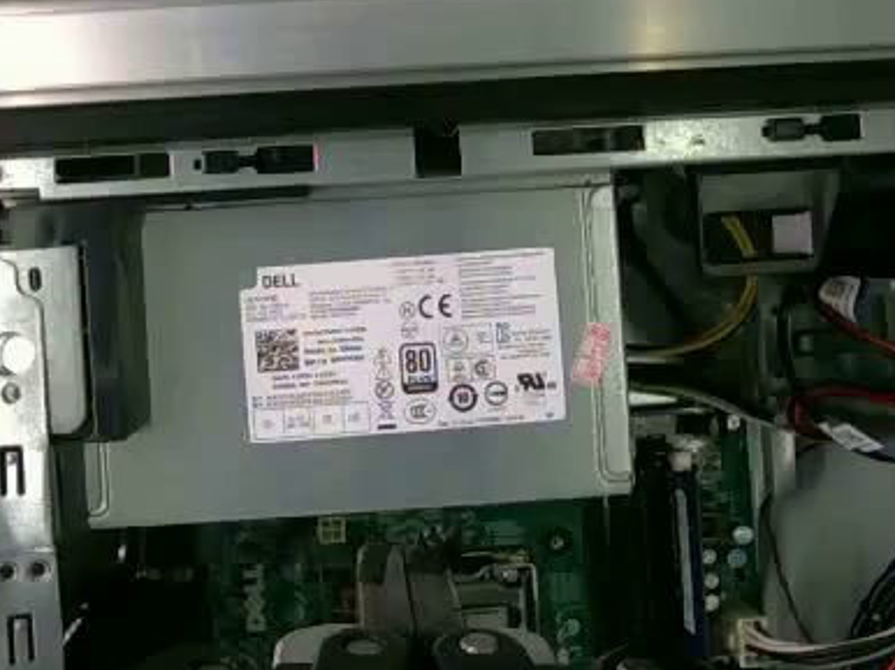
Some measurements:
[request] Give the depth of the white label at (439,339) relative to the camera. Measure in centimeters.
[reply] About 22 centimeters.
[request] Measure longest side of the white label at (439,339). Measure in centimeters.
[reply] About 8 centimeters.
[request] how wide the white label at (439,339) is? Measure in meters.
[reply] About 0.04 meters.
